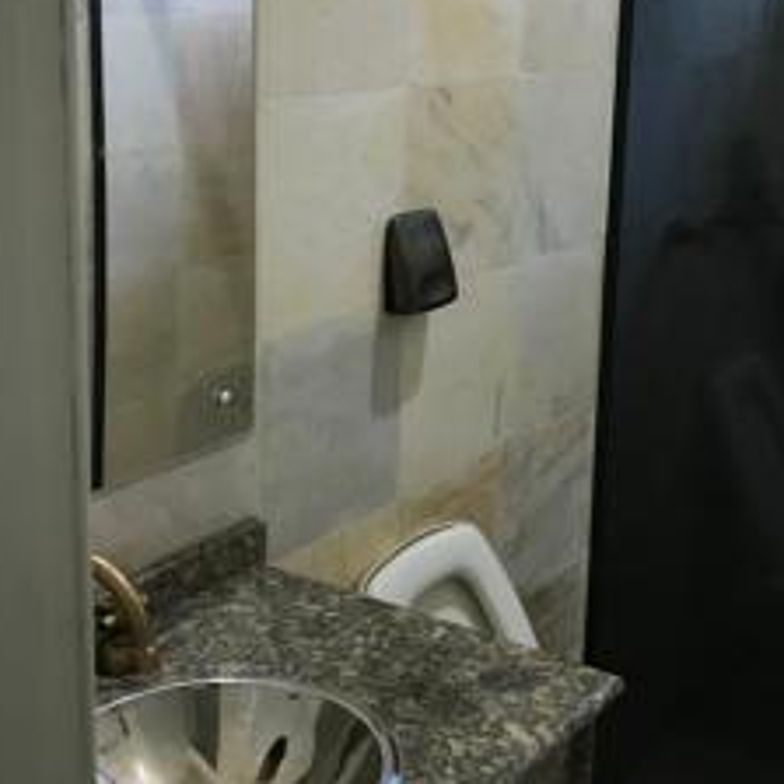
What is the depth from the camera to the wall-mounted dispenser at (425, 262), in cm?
185.3
